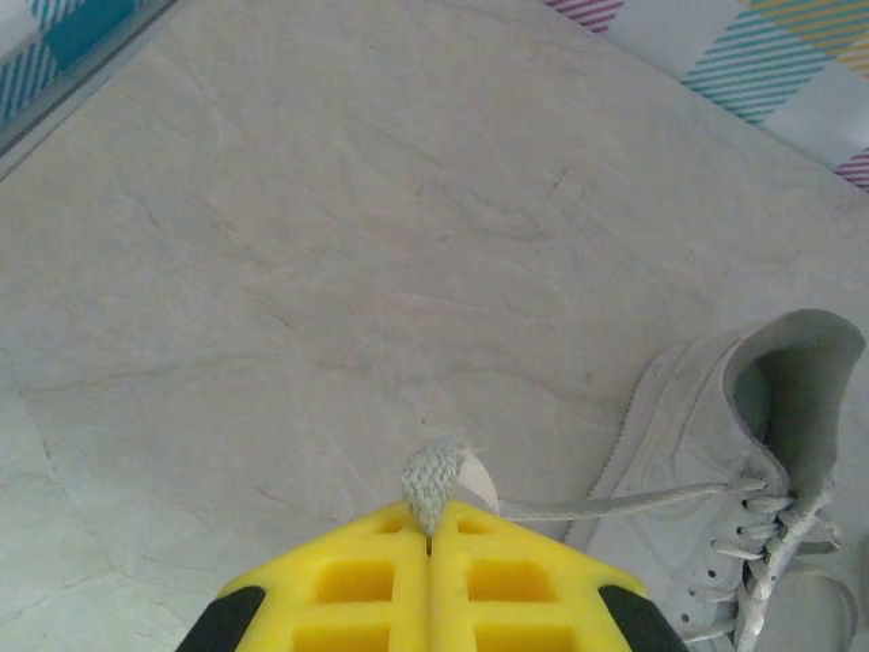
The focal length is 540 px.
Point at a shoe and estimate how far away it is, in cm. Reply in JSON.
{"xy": [735, 410], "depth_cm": 28.2}
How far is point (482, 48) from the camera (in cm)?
45.8
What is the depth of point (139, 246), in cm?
32.8
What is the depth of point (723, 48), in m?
0.471
